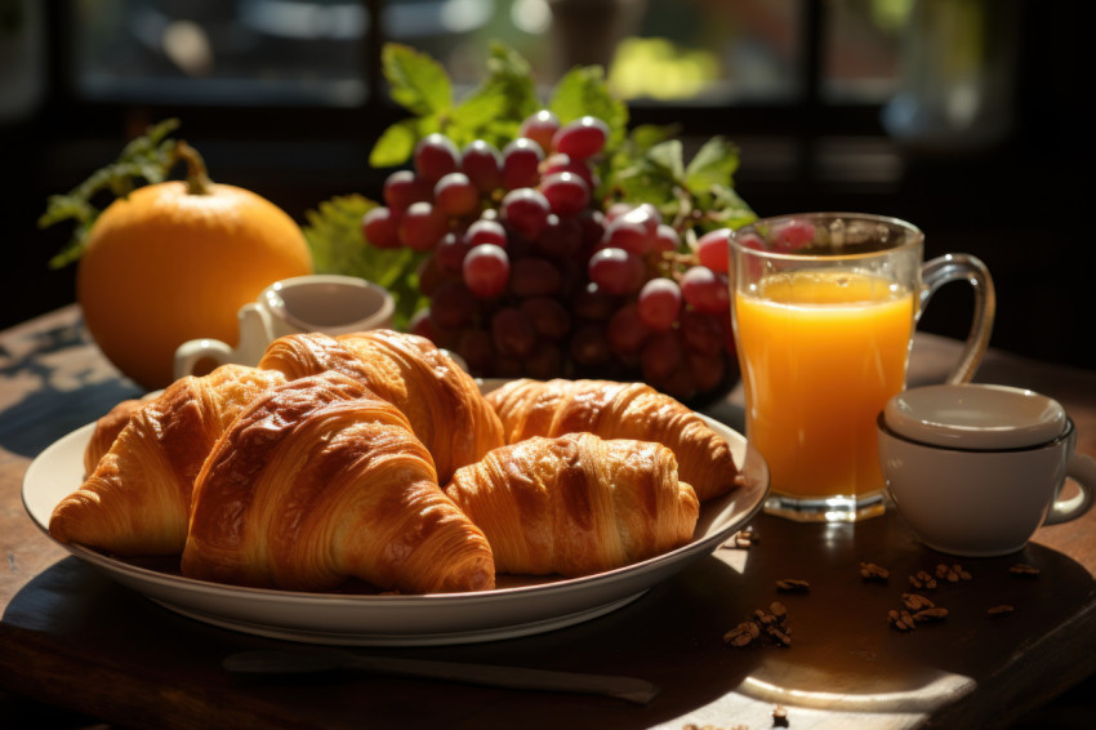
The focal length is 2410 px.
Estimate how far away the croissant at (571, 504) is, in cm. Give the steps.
Edge pixels: (452, 500), (674, 455)
Actual span ≈ 8.7 cm
Span in the image = sqrt((674 - 452)^2 + (500 - 455)^2) = 227 px
Depth = focal length * actual span / span in the image = 2410 * 8.7 / 227 = 92.4 cm
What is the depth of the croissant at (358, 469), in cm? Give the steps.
Edge pixels: (181, 560), (494, 562)
Actual span ≈ 11.7 cm
Span in the image = sqrt((494 - 181)^2 + (562 - 560)^2) = 313 px
Depth = focal length * actual span / span in the image = 2410 * 11.7 / 313 = 90.1 cm
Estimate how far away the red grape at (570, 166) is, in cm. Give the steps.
Edge pixels: (540, 165), (592, 178)
Actual span ≈ 2.7 cm
Span in the image = sqrt((592 - 540)^2 + (178 - 165)^2) = 54 px
Depth = focal length * actual span / span in the image = 2410 * 2.7 / 54 = 120.5 cm
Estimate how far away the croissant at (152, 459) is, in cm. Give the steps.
Edge pixels: (232, 364), (116, 554)
Actual span ≈ 8.6 cm
Span in the image = sqrt((232 - 116)^2 + (554 - 364)^2) = 223 px
Depth = focal length * actual span / span in the image = 2410 * 8.6 / 223 = 92.9 cm
